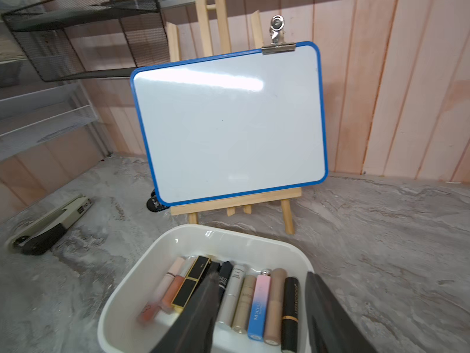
Operator: Which side of the fingers is the storage box at (x=125, y=336) on, and how far over? Tell me briefly.
Robot: Best guess: 168mm to the left.
Operator: vertical offset, wrist-cam image, gripper line to the storage box at (x=125, y=336)
Answer in a sentence.
Robot: You need 175mm down.
Operator: How far must the jaws travel forward to reach the level of the storage box at (x=125, y=336)? Tell me briefly.
Robot: Something like 64mm.
